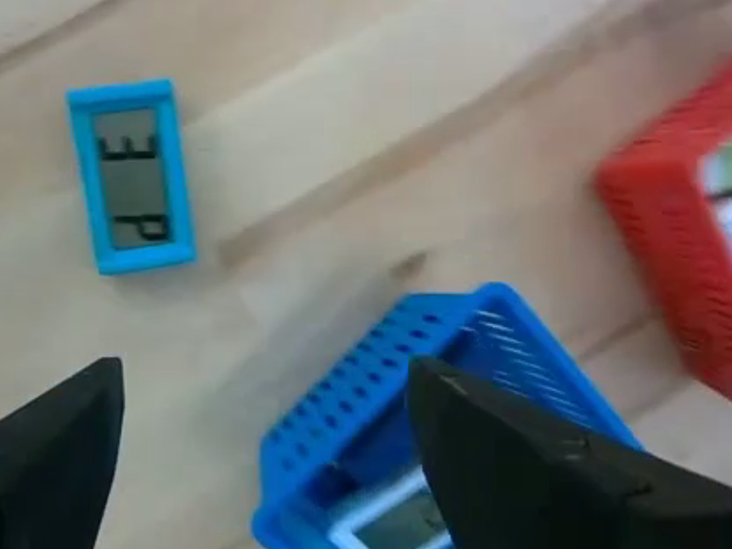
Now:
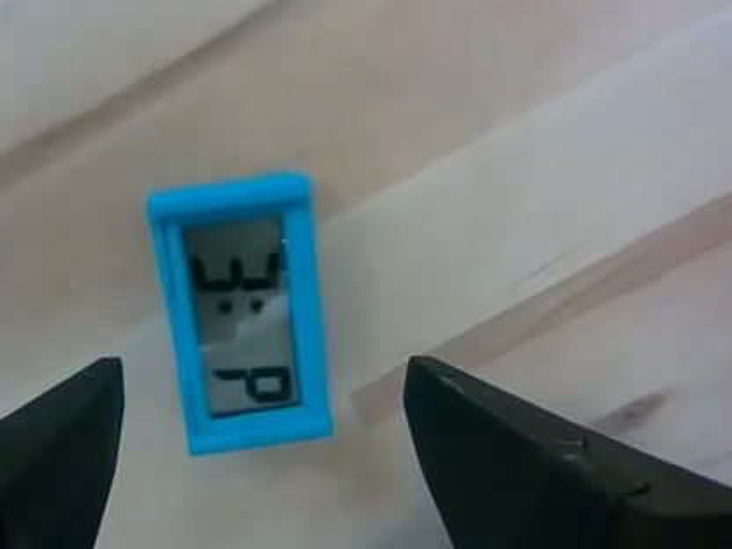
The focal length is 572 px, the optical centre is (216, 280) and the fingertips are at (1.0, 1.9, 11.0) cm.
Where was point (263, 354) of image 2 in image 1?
[147, 205]
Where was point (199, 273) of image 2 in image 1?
[103, 147]
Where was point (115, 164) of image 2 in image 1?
[45, 77]
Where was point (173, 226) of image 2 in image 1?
[84, 112]
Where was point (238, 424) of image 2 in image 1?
[132, 254]
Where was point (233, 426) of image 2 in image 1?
[129, 255]
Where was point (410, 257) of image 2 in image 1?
[250, 148]
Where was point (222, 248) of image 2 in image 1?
[118, 130]
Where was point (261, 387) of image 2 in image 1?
[147, 229]
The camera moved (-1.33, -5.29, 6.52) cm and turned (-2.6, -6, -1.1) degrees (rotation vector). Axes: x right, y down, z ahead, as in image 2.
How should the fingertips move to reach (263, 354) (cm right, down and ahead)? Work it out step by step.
In image 1: (147, 205)
Lens distortion: small
Corrected for the turn = (147, 205) rotated by (2.6, 6, 1.1) degrees = (209, 178)
Disparity in y = 178 − 354 = -176 px
Pixels from centre = 178 − 280 = -102 px
Depth = (focal length × move down − pixels from centre × move ahead) ÷ disparity = (572 × (-5.29) − (-102) × 6.52) ÷ (-176) = (-3025.88 − (-665.04)) ÷ (-176) = -2360.84 ÷ (-176) = 13.4 cm
Right of the camera = (x − centre x) × depth ÷ focal length = (263 − 216) × 13.4 ÷ 572 = 1.1 cm
Down from the camera = (y − centre y) × depth ÷ focal length = (354 − 280) × 13.4 ÷ 572 = 1.7 cm
From the fingertips = (right, down, depth) − fingertips = (1.1, 1.7, 13.4) − (1.0, 1.9, 11.0) = (0.1, -0.2, 2.4) cm
Would closing now pinch that exact spot? no
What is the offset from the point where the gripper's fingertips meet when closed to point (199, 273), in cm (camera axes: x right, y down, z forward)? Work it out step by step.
In image 1: (103, 147)
Lens distortion: small
Corrected for the turn = (103, 147) rotated by (2.6, 6, 1.1) degrees = (166, 120)
Disparity in y = 120 − 273 = -153 px
Pixels from centre = 120 − 280 = -160 px
Depth = (focal length × move down − pixels from centre × move ahead) ÷ disparity = (572 × (-5.29) − (-160) × 6.52) ÷ (-153) = (-3025.88 − (-1043.2)) ÷ (-153) = -1982.68 ÷ (-153) = 13.0 cm
Right of the camera = (x − centre x) × depth ÷ focal length = (199 − 216) × 13.0 ÷ 572 = -0.4 cm
Down from the camera = (y − centre y) × depth ÷ focal length = (273 − 280) × 13.0 ÷ 572 = -0.2 cm
From the fingertips = (right, down, depth) − fingertips = (-0.4, -0.2, 13.0) − (1.0, 1.9, 11.0) = (-1.4, -2.1, 2.0) cm
Would closing now pinch that exact spot? no
